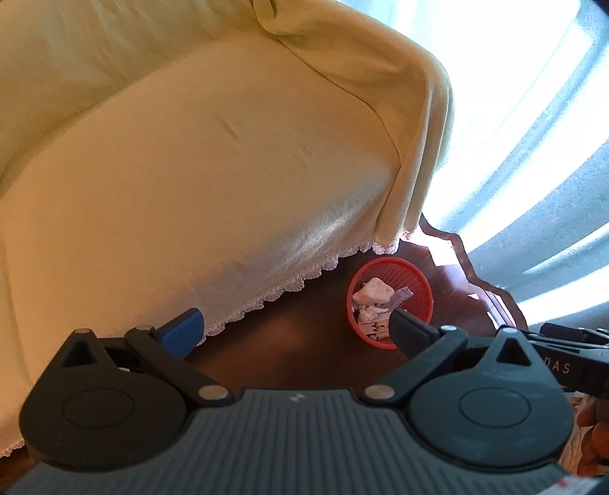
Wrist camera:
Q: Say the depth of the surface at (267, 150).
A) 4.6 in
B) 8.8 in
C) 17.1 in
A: C
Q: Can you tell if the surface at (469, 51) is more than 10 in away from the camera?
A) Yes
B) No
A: A
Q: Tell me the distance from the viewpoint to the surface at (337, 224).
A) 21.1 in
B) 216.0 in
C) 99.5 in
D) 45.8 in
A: A
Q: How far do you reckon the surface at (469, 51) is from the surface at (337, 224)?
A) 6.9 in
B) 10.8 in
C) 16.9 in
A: C
